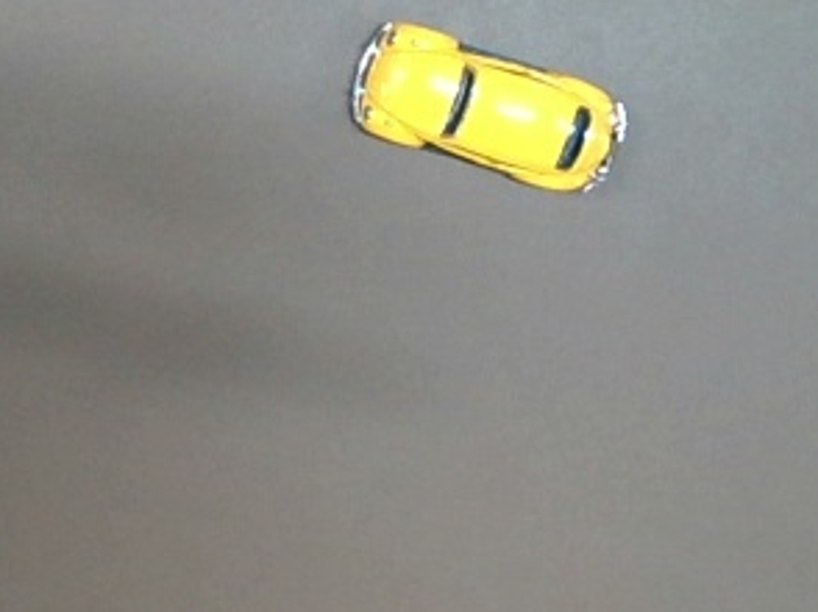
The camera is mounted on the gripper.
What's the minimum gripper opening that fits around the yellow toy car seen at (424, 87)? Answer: Somewhere near 4.3 cm.
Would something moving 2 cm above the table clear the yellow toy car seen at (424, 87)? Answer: no
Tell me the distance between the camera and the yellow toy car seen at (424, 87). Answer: It's roughly 42.2 cm from the lens.
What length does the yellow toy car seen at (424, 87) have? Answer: 10.7 cm end to end.
